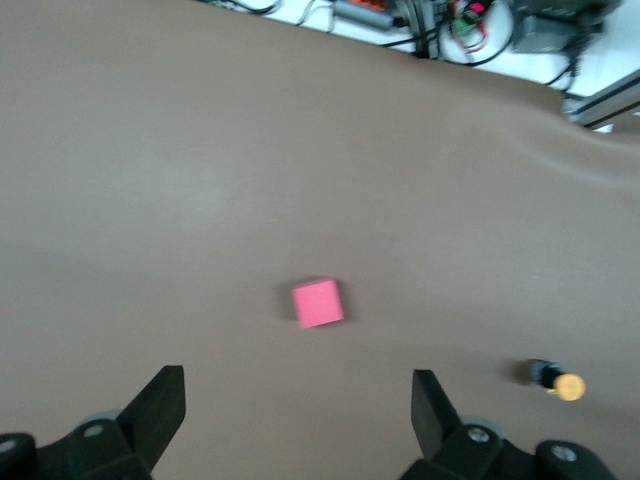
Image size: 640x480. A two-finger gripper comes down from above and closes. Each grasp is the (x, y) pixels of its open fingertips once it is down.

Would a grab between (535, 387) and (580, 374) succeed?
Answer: Yes

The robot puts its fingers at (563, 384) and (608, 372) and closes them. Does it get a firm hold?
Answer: No

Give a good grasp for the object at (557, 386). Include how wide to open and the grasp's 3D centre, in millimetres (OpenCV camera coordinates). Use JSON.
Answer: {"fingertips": [[548, 397], [567, 363]], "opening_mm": 58, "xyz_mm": [353, 205, 577]}

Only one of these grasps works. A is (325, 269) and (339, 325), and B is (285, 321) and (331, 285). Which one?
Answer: A

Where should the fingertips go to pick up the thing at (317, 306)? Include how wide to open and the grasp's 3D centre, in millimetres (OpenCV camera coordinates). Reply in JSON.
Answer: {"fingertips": [[292, 307], [343, 294]], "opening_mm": 81, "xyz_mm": [-8, 87, 596]}

